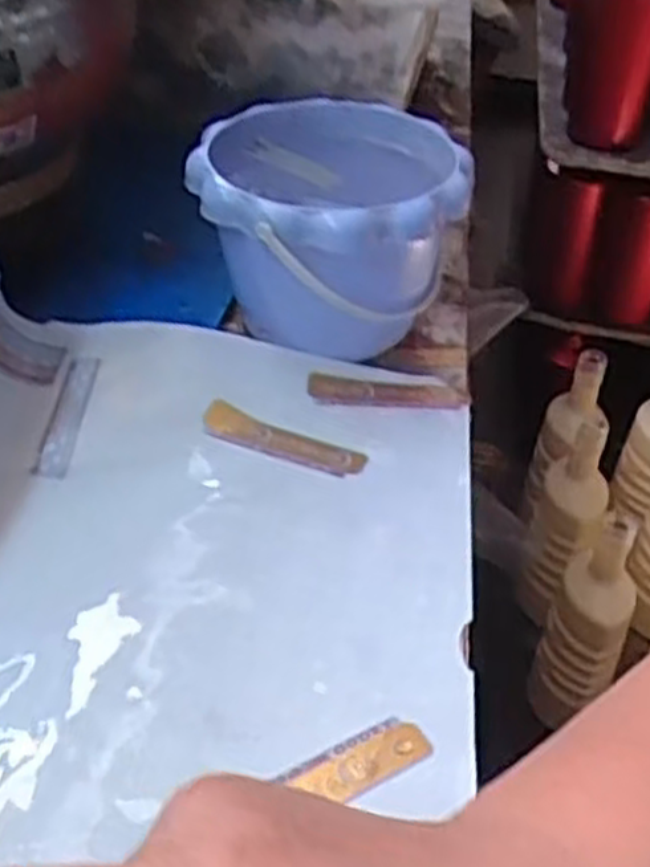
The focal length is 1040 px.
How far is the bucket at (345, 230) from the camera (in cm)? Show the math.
Edges: (183, 183), (474, 183)
Real span ~ 17.0 cm
Span in pixels = 474 - 183 = 291 px
Depth = focal length * real span / span in pixels = 1040 * 17.0 / 291 = 60.8 cm
